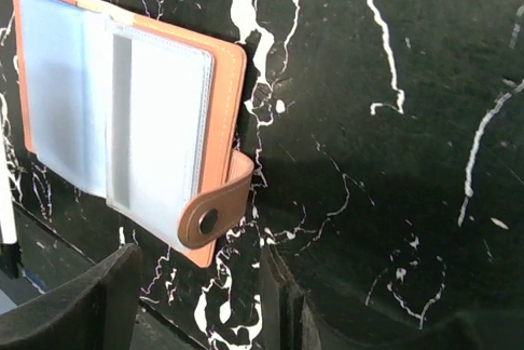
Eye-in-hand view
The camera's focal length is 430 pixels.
- lateral move to align with the card holder seen at <129, 96>: Left 0.032 m
- fingertips to the card holder seen at <129, 96> along approach axis: 0.077 m
